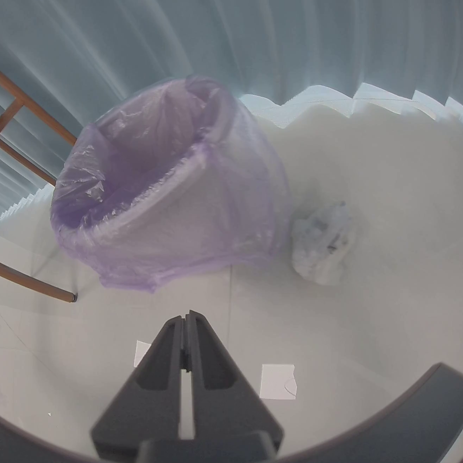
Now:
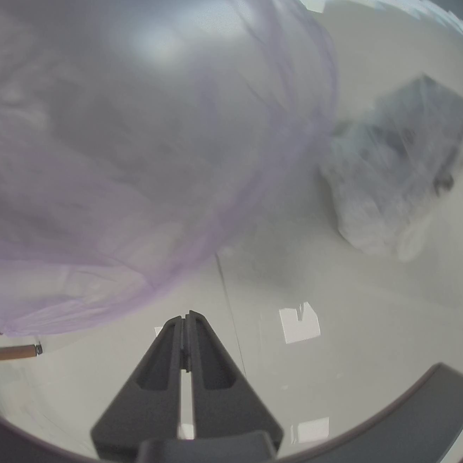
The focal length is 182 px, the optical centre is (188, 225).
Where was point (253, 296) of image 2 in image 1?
[241, 280]
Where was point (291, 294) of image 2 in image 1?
[259, 284]
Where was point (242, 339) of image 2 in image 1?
[231, 300]
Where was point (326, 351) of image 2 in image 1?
[270, 317]
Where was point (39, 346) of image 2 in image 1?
[75, 295]
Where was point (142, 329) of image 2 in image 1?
[178, 288]
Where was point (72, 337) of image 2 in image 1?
[118, 290]
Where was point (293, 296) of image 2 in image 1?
[260, 285]
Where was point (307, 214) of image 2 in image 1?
[276, 251]
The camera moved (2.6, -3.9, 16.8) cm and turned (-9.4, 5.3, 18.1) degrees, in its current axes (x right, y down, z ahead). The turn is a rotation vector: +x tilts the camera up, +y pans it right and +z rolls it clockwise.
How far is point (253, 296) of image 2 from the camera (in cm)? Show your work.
Same point in image 1: (241, 280)
Lens distortion: too large to triangulate
Estimated depth ≈ 12.9 cm
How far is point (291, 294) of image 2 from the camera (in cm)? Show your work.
Same point in image 1: (259, 284)
Lens distortion: too large to triangulate
Estimated depth ≈ 11.8 cm
